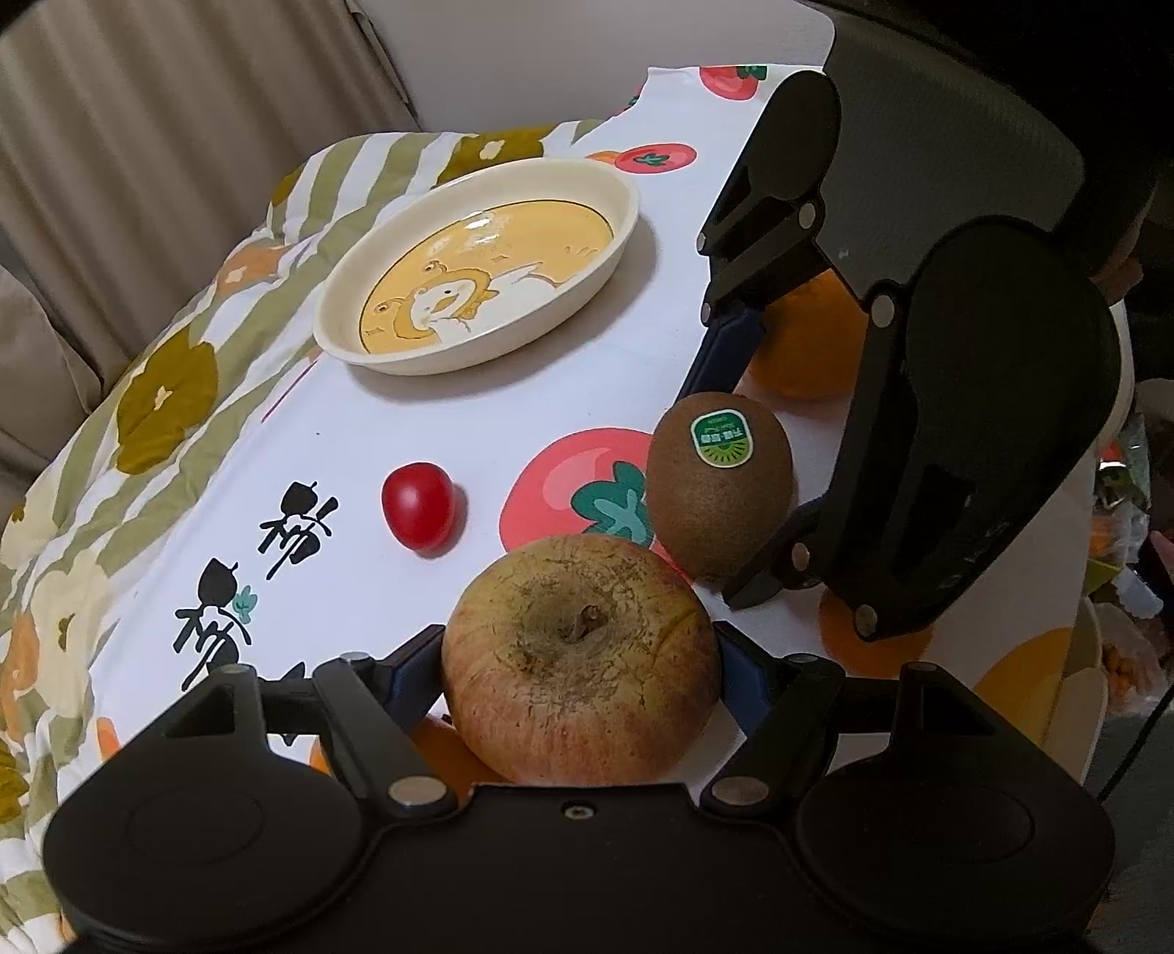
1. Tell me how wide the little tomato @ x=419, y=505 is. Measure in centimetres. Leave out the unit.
2.9
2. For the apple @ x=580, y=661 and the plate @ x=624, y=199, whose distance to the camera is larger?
plate
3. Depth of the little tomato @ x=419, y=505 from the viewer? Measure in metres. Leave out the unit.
0.204
